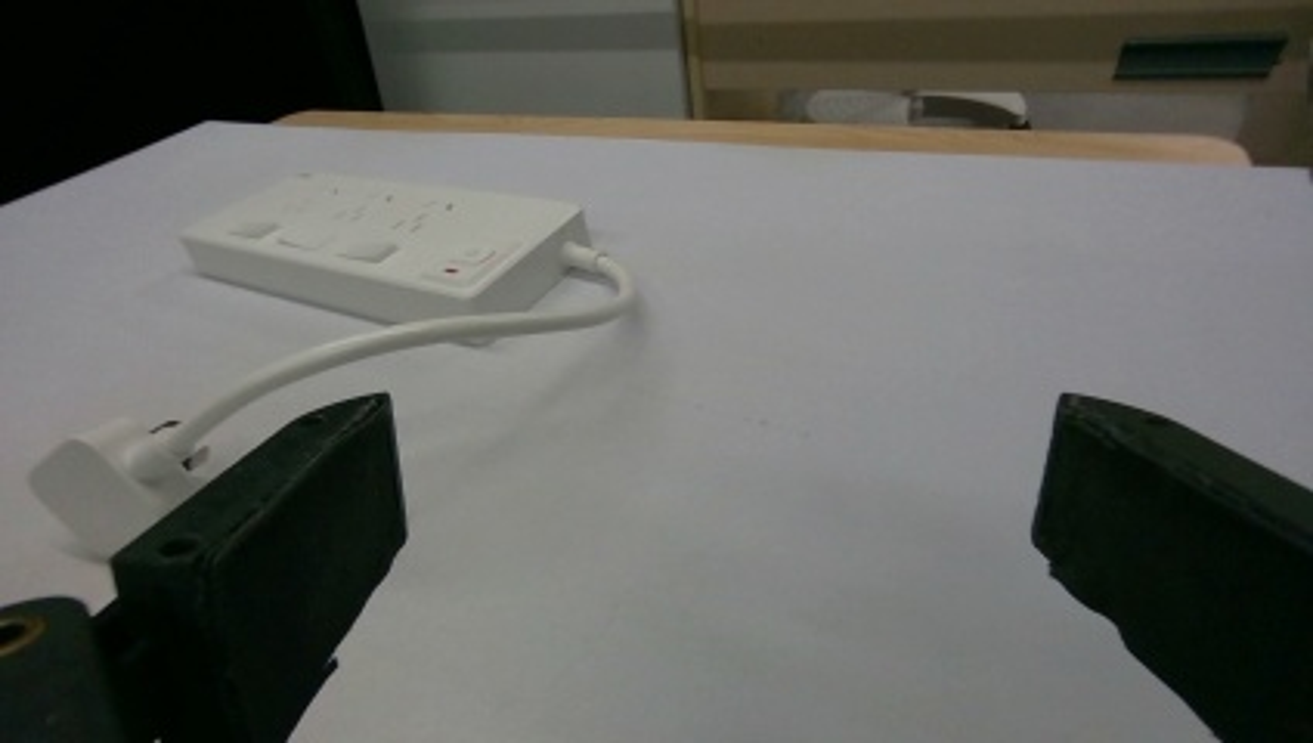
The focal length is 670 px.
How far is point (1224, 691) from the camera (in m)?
0.067
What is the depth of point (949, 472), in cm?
20.1
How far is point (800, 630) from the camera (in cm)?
16.7
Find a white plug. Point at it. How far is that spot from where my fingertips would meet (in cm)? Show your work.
Where the fingertips would meet: at (708, 422), depth ≈ 11.2 cm
White plug: at (113, 481), depth ≈ 17.5 cm
Forward = object depth - fingertip depth = 17.5 - 11.2 = 6.3 cm
Right of the fingertips ≈ -15.1 cm
Down from the fingertips ≈ 2.0 cm
Straight-line distance = √(forward² + right² + down²) = √(6.3² + (-15.1)² + 2.0²) = 16.5 cm
